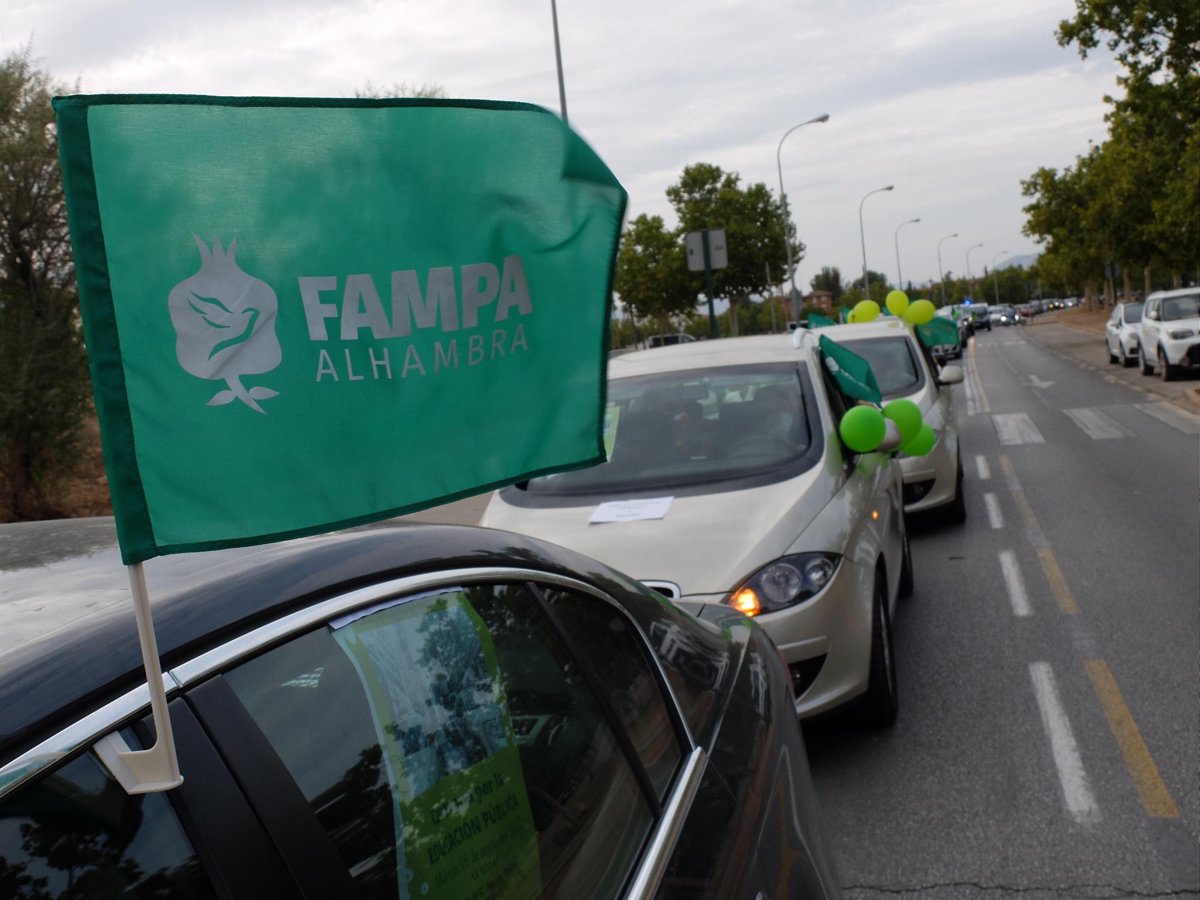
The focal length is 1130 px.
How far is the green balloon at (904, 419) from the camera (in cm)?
746.9
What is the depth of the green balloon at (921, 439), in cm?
801.6
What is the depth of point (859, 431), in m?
5.77
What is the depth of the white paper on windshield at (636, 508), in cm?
505.9
